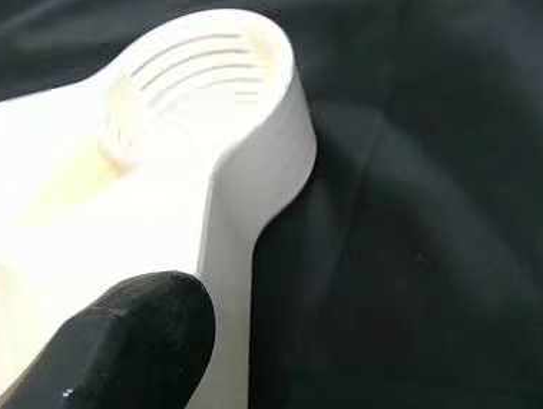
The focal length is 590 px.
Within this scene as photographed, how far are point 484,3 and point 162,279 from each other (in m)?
0.182

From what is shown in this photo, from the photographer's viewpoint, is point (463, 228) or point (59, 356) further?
point (463, 228)

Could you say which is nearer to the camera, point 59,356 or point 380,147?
point 59,356

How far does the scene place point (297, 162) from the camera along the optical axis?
0.587 feet

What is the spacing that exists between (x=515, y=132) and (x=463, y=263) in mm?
49

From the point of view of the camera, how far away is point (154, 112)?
0.185m

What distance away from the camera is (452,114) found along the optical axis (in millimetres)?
195

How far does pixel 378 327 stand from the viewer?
0.160 metres

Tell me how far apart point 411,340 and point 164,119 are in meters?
0.099

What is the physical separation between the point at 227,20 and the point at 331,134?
5.3cm

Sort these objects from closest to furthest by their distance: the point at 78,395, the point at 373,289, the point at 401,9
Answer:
the point at 78,395 → the point at 373,289 → the point at 401,9

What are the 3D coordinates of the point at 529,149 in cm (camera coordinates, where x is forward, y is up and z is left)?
(17.5, 1.7, -8.0)

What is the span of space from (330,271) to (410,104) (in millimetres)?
69

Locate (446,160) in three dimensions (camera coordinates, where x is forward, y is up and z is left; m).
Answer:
(0.185, 0.014, -0.056)

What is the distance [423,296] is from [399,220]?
0.091ft

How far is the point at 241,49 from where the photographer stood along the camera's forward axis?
7.08 inches

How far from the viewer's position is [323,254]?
180mm

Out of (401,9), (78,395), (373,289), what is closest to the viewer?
(78,395)

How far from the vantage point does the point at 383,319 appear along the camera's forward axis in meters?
0.161

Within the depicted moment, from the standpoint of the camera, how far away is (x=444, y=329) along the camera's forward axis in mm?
153

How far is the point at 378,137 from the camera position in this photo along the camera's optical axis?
0.656ft

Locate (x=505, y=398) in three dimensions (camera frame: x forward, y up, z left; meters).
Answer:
(0.135, -0.047, -0.057)
